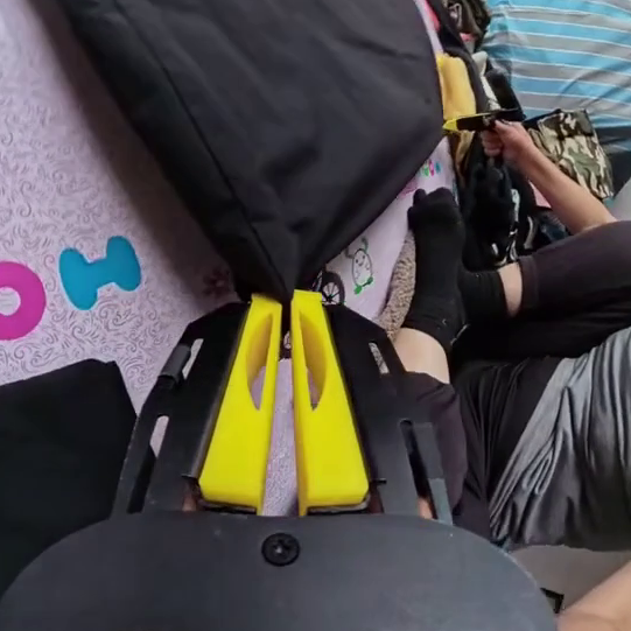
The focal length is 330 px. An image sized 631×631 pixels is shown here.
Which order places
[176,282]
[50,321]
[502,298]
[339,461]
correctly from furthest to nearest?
[502,298] → [176,282] → [50,321] → [339,461]

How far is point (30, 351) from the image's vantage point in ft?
0.39

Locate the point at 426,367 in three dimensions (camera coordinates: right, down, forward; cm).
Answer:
(13.2, 6.2, 37.7)

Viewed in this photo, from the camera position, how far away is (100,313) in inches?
5.89

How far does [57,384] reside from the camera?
12.0 cm

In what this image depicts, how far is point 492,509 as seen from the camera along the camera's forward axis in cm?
37.6

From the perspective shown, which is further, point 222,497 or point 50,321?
point 50,321

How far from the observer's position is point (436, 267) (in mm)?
442

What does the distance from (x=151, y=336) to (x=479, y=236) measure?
0.86 metres

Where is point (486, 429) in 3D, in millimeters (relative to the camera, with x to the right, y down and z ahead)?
(232, 152, 396)

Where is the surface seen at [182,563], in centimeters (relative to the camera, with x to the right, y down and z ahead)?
(-2.1, 4.2, 4.3)

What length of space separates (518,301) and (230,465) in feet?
1.77

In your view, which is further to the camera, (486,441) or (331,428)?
(486,441)

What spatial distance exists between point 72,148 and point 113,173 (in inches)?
1.08

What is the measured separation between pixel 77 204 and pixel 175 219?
63mm

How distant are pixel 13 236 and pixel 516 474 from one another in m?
0.54

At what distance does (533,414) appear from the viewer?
375mm

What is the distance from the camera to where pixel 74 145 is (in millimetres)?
127

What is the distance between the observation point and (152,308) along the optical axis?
17.7 cm

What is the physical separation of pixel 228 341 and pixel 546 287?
53.2cm

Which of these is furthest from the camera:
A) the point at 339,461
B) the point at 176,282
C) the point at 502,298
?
the point at 502,298

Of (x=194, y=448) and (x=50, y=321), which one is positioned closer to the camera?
(x=194, y=448)

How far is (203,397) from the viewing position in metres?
0.08
